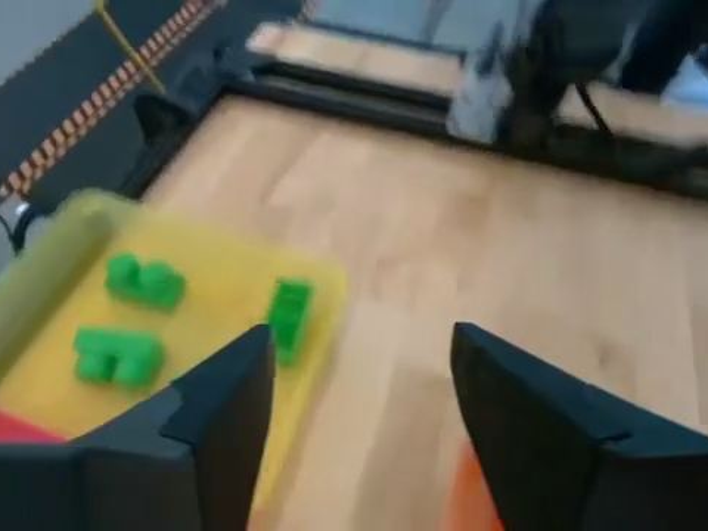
Turning the picture 90 degrees clockwise into portrait, which half would hold the green block located at (146, 285), the top or bottom?
top
Seen from the wrist camera, if the arm fetches the green block located at (146, 285) and brings it back to the gripper's starting point, is the trip out a move to the left?
yes
To move the yellow tray located at (2, 356) farther from the frame's centre, would a right or left pan of the camera help?
right
